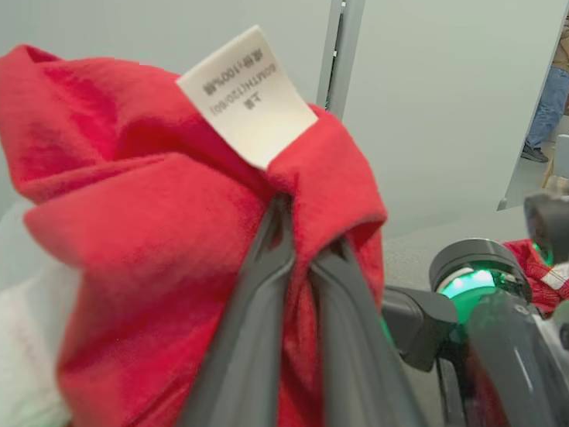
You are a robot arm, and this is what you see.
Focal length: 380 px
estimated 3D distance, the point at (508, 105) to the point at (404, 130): 21 in.
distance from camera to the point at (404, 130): 39 in.
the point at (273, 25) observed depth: 26 in.
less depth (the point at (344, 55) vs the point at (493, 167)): The point at (344, 55).
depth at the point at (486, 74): 43 in.
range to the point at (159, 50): 22 in.
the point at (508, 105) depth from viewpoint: 48 in.
